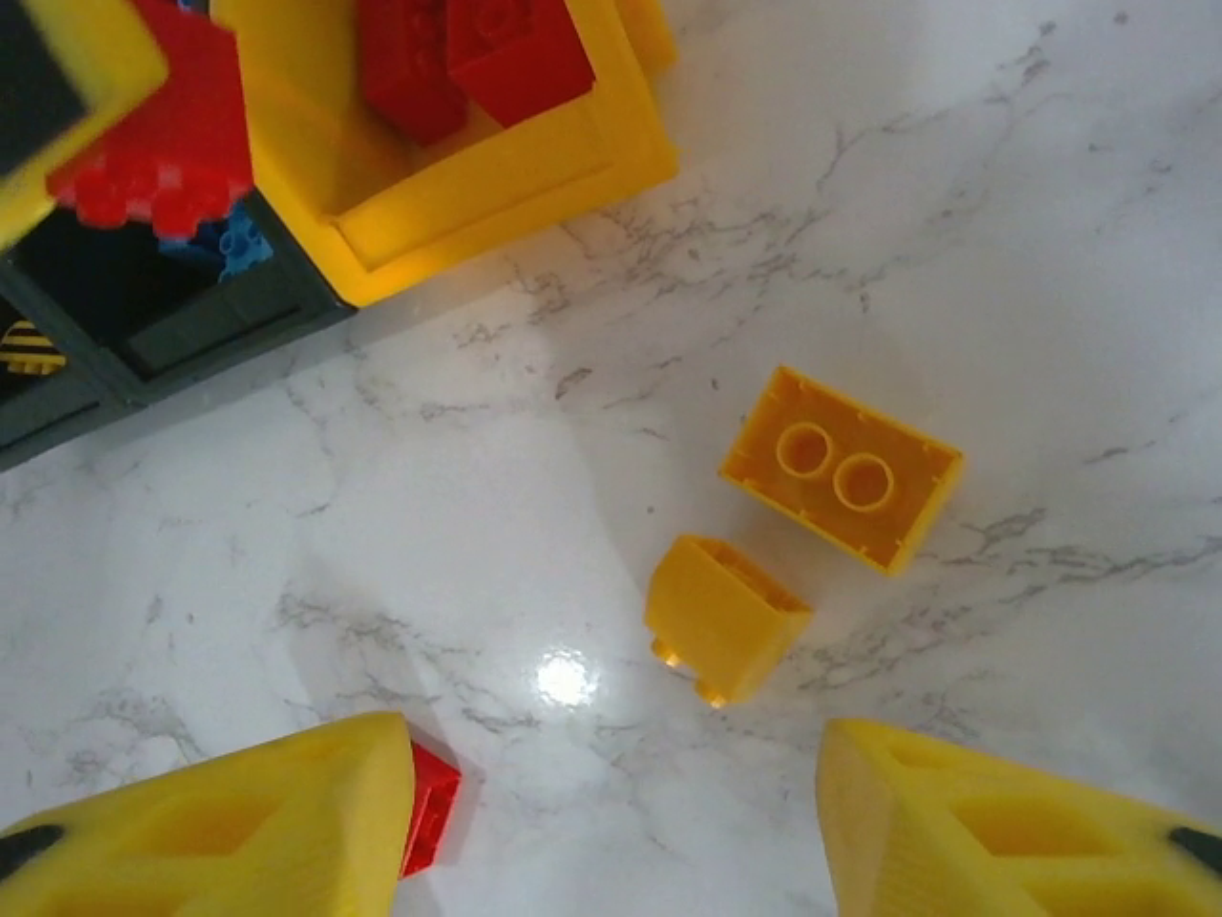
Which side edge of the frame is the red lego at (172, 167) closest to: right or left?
Left.
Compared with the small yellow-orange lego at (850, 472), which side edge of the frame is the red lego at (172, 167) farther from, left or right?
Right.
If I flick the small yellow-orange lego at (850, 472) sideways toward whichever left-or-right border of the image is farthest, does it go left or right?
Left.
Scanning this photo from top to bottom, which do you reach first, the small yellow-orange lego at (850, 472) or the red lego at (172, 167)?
The red lego.
